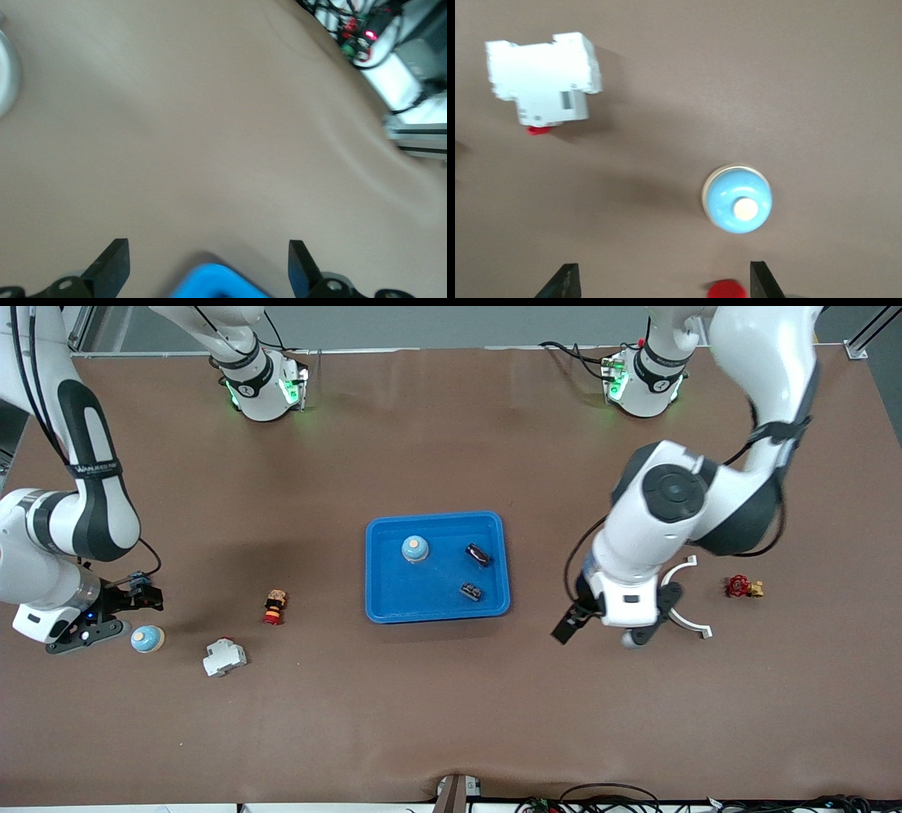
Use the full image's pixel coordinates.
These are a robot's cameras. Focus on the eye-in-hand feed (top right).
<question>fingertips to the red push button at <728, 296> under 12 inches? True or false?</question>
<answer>true</answer>
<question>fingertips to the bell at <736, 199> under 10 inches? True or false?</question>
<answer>true</answer>
